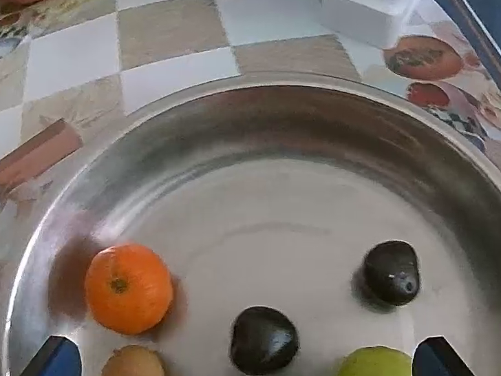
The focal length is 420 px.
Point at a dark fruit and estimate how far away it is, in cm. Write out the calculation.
Location: (263, 335)
Edges: (264, 306), (264, 374)
Span in the image = 374 - 306 = 68 px
True span: about 2.6 cm
Distance = focal length * true span / span in the image = 420 * 2.6 / 68 = 16.1 cm
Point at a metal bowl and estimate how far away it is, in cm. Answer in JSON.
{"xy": [263, 186], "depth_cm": 19.5}
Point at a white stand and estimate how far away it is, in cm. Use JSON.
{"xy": [366, 15], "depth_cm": 21.2}
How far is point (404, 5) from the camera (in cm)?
20.6
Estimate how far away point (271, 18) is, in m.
0.24
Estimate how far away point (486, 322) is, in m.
0.16
